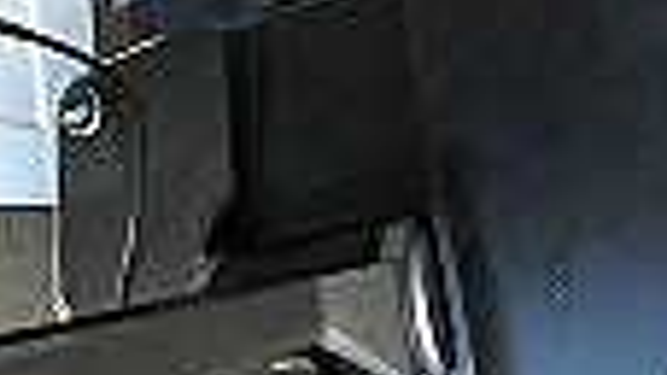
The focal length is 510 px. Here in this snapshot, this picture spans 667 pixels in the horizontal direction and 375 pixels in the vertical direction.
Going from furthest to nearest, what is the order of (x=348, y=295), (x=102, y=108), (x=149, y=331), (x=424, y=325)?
(x=102, y=108), (x=424, y=325), (x=348, y=295), (x=149, y=331)

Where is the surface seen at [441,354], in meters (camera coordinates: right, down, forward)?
(0.071, 0.109, 0.323)

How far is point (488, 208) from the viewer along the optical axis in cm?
38.8

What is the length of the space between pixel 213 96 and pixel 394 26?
0.19 metres

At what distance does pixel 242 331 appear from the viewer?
0.19 meters

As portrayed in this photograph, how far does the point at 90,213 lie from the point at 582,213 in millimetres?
480

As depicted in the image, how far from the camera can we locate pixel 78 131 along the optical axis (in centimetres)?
57.6

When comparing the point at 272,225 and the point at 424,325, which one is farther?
the point at 272,225

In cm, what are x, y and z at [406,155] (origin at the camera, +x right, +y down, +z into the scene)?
(6.6, -2.8, 45.4)

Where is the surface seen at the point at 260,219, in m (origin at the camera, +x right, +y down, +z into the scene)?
(-0.070, 0.032, 0.497)

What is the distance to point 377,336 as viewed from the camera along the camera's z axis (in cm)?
27.5

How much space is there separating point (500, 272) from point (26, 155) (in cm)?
63.1

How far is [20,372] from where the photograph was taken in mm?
115

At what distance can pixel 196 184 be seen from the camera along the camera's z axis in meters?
0.51

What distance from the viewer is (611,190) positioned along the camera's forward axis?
356mm

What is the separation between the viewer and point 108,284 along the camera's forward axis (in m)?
0.53

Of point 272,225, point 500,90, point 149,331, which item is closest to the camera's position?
point 149,331

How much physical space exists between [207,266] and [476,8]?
300mm

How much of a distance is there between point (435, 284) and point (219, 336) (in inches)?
7.90

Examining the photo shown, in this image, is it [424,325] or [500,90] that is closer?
[424,325]

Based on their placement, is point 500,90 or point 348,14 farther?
point 348,14

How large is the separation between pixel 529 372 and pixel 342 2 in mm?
389

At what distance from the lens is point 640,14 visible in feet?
1.21
